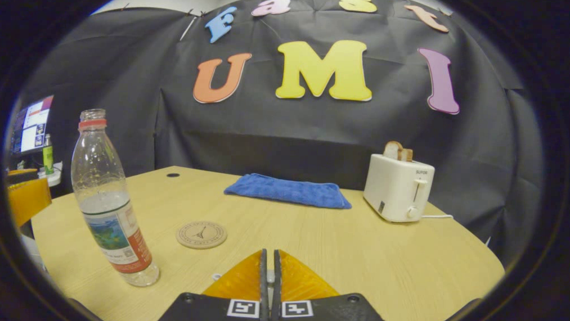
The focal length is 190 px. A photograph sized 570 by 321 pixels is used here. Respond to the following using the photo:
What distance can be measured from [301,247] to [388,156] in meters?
0.400

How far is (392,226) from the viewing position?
13.63 inches

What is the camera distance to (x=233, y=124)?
2.359 ft

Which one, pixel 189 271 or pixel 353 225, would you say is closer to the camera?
pixel 189 271

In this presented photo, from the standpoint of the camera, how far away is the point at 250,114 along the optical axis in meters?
0.701

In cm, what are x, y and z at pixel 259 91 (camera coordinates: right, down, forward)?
(-10.3, -32.7, 69.0)

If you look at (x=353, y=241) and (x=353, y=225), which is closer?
(x=353, y=241)

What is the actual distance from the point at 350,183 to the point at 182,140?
82.8 centimetres

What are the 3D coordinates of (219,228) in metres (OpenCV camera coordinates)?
(-0.121, 0.144, 0.295)

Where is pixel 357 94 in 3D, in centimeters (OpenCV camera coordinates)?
(25.7, -26.7, 55.7)

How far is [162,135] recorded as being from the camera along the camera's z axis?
2.735ft

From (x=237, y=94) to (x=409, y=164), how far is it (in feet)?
2.306

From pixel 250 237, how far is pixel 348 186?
449mm

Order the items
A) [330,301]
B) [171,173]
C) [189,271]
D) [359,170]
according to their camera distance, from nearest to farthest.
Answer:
[330,301], [189,271], [359,170], [171,173]

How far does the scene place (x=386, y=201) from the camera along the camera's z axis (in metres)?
0.382

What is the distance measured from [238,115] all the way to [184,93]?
39.4cm

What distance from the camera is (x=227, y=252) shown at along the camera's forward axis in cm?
23.1

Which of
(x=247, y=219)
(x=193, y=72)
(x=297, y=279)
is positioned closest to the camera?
(x=297, y=279)

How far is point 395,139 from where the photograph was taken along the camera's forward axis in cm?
52.9

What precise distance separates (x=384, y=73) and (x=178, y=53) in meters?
1.143

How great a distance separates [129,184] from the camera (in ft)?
1.526

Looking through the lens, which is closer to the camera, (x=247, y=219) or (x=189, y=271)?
(x=189, y=271)

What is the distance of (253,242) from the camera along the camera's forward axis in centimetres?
27.1
